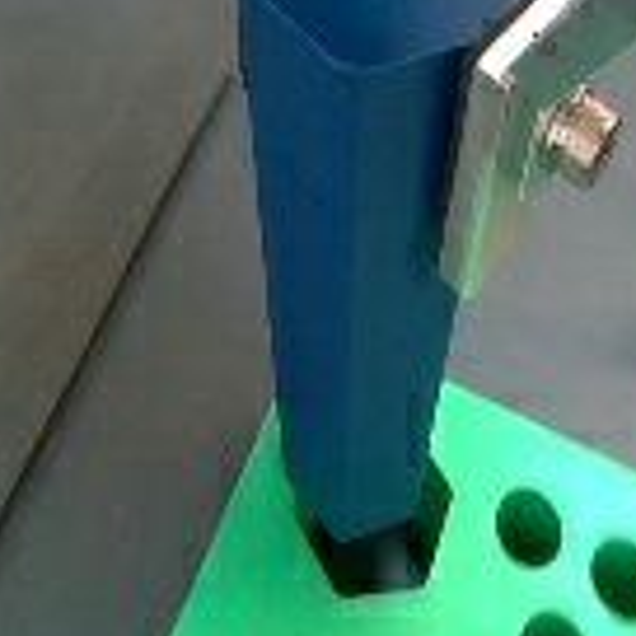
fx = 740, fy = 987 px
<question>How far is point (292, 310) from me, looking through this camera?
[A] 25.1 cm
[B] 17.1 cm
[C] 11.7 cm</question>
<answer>B</answer>
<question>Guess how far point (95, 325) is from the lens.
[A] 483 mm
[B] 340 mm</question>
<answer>B</answer>
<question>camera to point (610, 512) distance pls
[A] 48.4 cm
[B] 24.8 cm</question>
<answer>B</answer>
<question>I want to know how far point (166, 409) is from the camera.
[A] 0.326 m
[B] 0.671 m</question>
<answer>A</answer>
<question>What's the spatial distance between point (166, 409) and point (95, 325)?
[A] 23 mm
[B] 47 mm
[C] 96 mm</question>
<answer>B</answer>
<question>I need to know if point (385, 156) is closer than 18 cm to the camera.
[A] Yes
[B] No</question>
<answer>A</answer>
